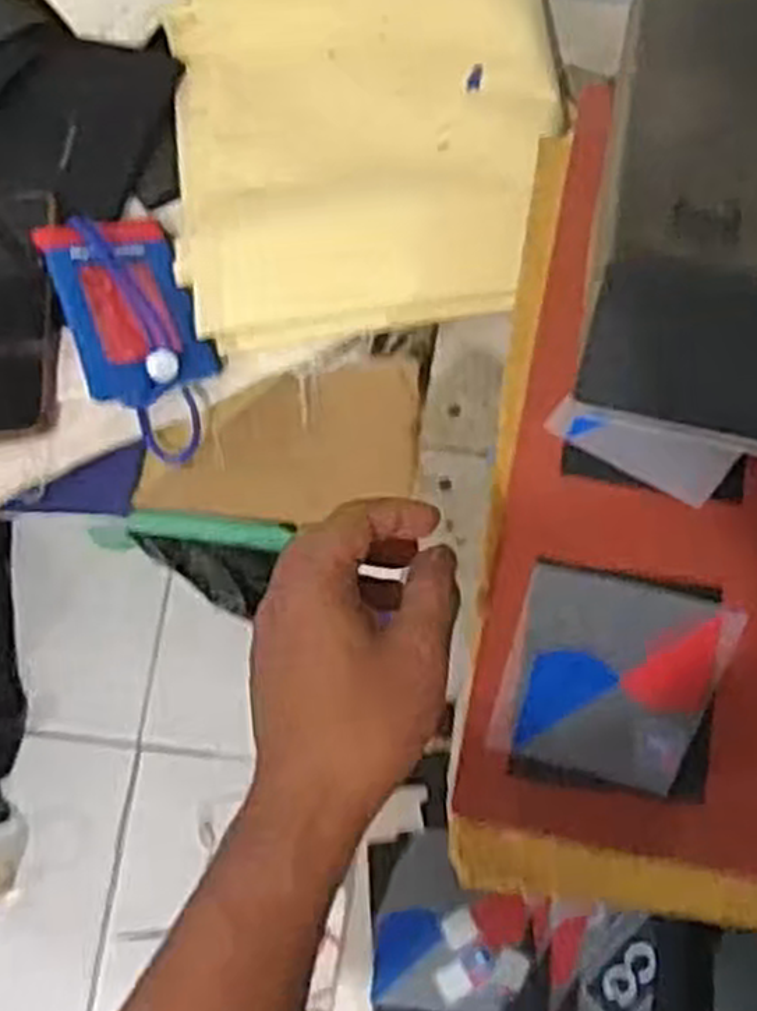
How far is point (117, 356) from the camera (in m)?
0.64
